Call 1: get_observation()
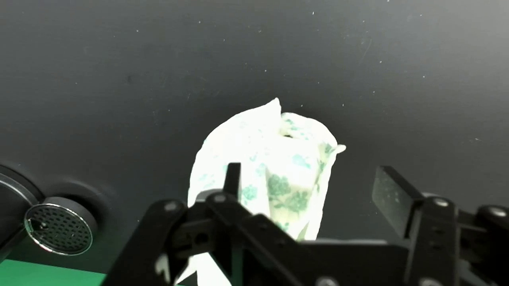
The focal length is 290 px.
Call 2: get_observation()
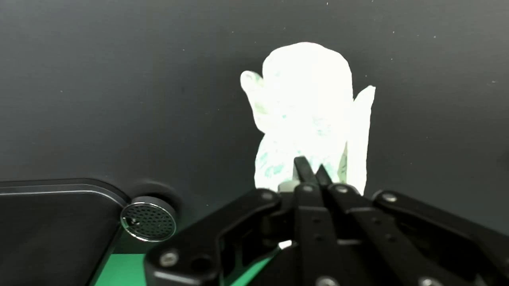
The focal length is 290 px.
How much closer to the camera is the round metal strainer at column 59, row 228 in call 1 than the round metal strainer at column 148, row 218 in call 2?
87mm
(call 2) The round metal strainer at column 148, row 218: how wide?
94mm
